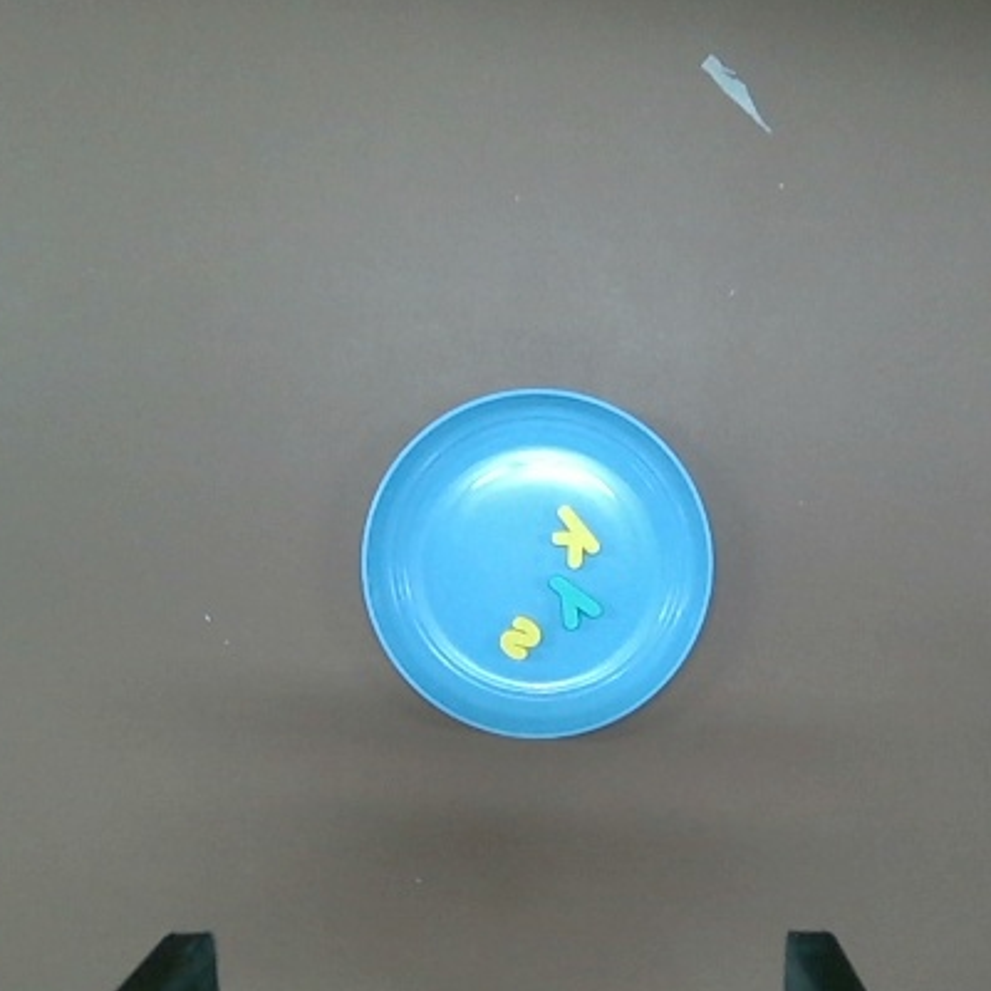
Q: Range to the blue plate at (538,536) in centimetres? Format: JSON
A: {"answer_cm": 55.7}
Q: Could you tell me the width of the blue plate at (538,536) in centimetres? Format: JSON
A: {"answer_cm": 19.7}
